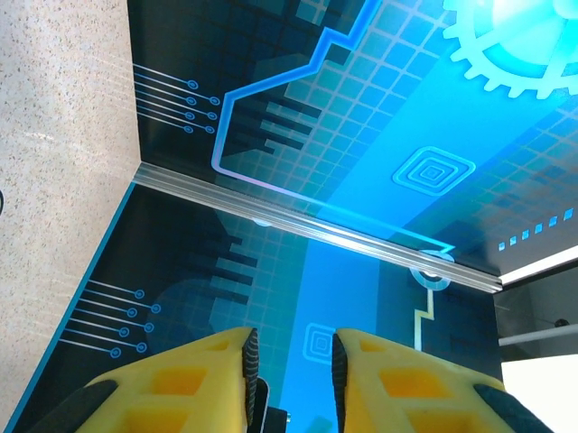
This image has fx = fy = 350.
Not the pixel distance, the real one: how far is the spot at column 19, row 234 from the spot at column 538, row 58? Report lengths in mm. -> That's roughly 643 millimetres.
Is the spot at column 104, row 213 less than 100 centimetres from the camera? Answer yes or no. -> Yes
